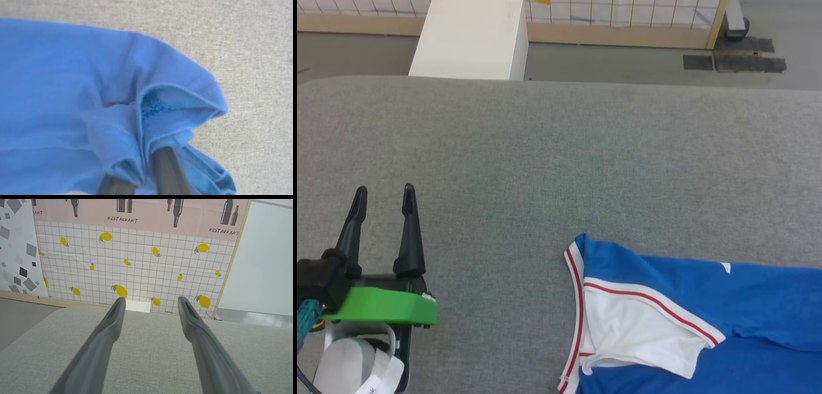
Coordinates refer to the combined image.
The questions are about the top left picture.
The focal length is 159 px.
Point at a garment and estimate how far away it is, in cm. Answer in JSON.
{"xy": [30, 98], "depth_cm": 10.8}
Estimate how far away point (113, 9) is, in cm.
11.5
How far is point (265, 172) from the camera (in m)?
0.163
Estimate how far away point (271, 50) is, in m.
0.139
